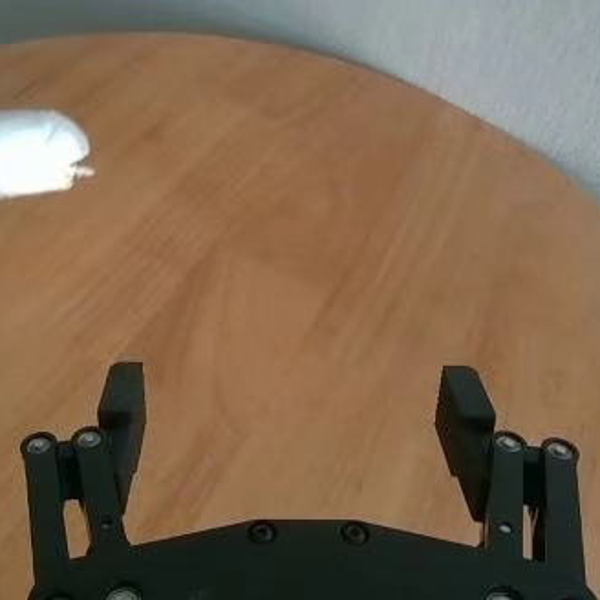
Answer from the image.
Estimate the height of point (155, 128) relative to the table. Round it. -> 0 centimetres
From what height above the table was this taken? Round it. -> 30 centimetres
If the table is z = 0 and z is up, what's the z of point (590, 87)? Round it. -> 6 centimetres
